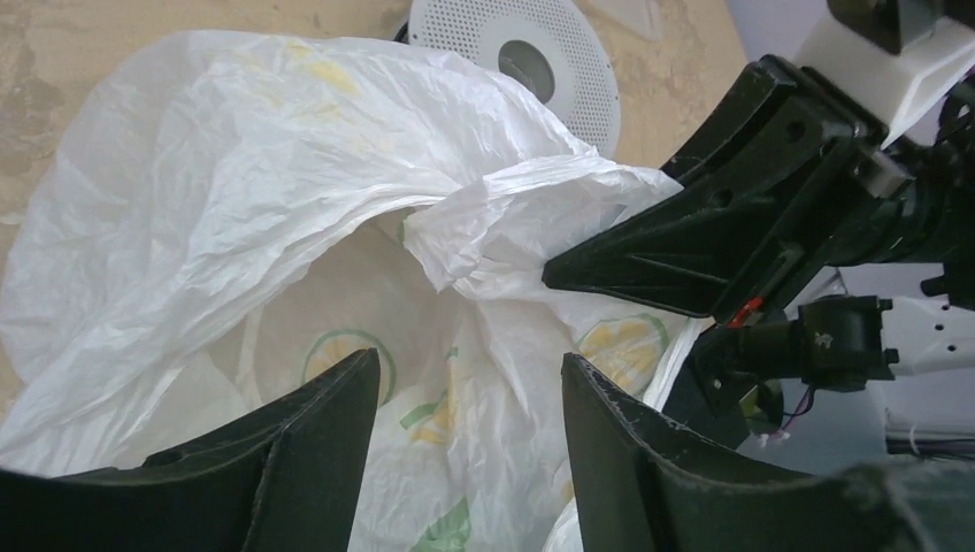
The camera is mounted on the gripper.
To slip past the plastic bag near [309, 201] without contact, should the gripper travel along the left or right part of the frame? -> Right
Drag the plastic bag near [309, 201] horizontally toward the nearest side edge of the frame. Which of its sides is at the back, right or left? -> Right
